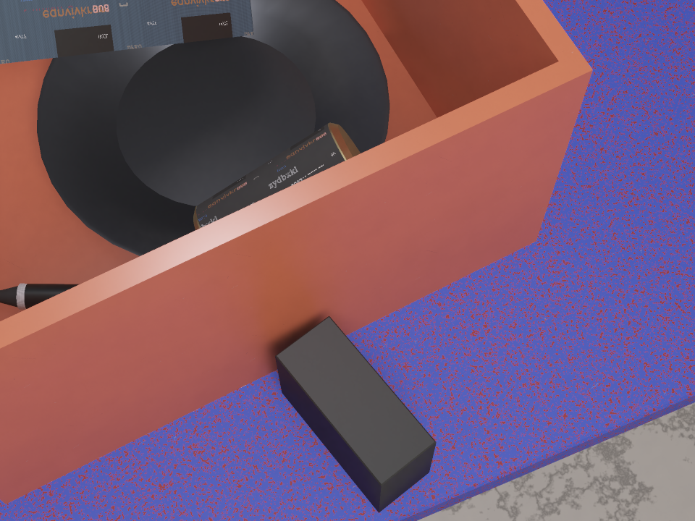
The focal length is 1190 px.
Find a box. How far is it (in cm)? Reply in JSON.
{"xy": [355, 413], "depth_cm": 71.4}
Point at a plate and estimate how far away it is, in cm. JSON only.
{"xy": [202, 116], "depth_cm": 87.7}
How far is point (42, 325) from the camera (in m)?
0.584
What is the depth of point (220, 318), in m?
0.681
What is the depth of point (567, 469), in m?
1.588
